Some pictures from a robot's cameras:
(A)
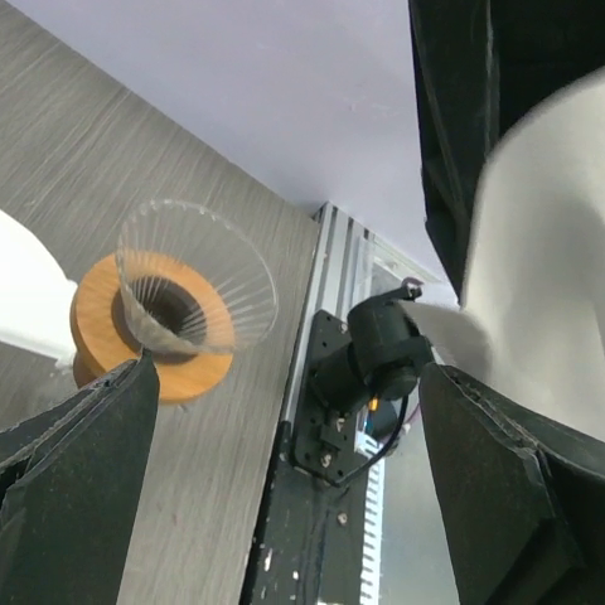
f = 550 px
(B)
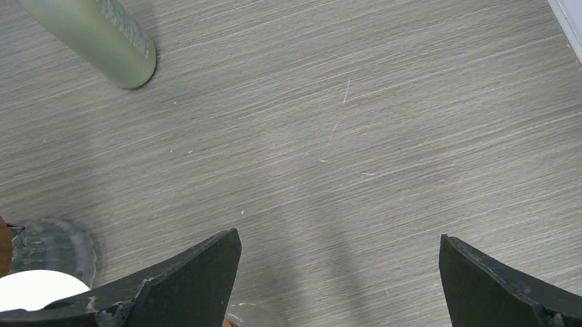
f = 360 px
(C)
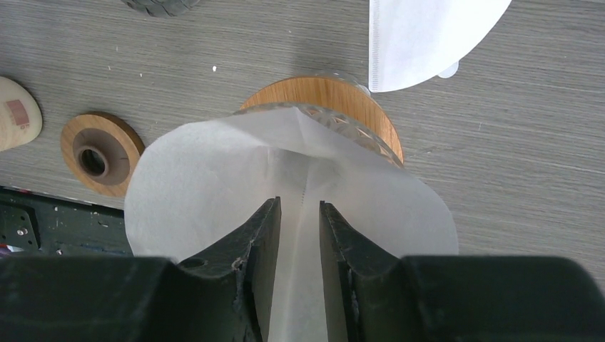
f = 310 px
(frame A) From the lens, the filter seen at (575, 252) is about 4.5in away.
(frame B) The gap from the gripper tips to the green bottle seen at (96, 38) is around 13.3in.
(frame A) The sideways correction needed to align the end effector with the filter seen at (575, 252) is 2.4in right.
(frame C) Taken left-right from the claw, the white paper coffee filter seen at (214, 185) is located 1.2in left.
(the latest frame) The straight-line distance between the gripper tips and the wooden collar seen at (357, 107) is 2.2in.
